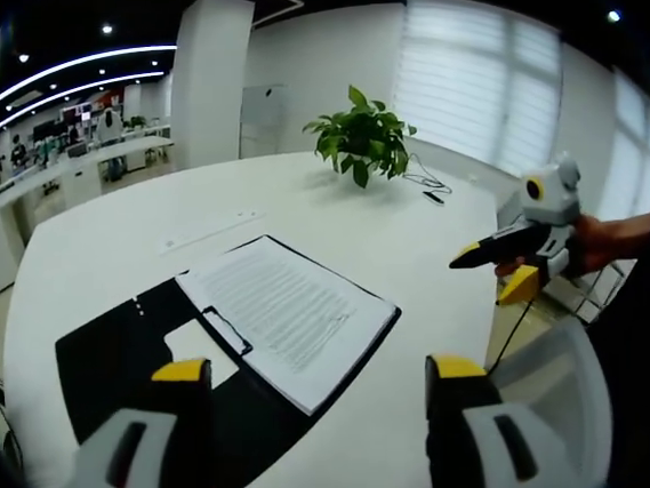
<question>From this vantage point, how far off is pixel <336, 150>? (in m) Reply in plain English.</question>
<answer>Looking through the camera, pixel <336, 150> is about 0.786 meters away.</answer>
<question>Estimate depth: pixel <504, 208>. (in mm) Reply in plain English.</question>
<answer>In camera coordinates, pixel <504, 208> has a depth of 957 millimeters.</answer>
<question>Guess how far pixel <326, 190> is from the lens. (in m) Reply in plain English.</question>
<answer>Measured from the camera, pixel <326, 190> is 0.825 meters away.</answer>
